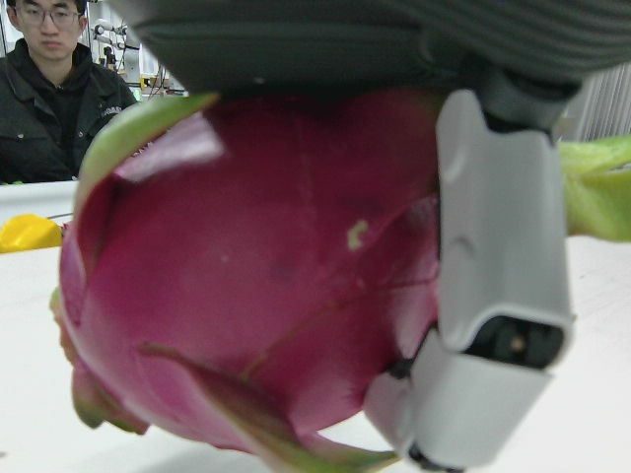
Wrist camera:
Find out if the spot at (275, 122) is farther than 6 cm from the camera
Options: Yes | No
Yes
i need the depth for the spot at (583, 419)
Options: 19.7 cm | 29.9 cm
29.9 cm
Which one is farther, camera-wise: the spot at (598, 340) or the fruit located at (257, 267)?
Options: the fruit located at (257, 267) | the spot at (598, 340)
the spot at (598, 340)
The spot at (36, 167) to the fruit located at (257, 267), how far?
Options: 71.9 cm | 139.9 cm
139.9 cm
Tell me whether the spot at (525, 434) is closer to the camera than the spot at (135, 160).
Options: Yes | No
No
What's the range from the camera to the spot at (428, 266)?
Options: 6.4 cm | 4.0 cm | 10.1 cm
10.1 cm
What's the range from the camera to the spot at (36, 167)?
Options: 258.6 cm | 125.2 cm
125.2 cm
